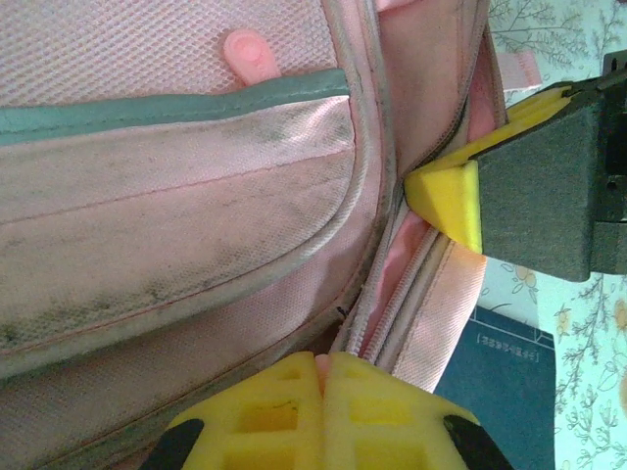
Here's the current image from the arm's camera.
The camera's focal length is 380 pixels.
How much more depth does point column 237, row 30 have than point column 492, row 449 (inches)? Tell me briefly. 2.2 inches more distance.
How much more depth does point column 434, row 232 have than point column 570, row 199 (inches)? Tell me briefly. 1.2 inches more distance.
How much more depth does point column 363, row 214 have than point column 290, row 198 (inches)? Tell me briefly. 1.0 inches more distance.
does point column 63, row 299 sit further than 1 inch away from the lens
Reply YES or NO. YES
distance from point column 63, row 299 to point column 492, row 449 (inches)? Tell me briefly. Around 3.4 inches, point to point.
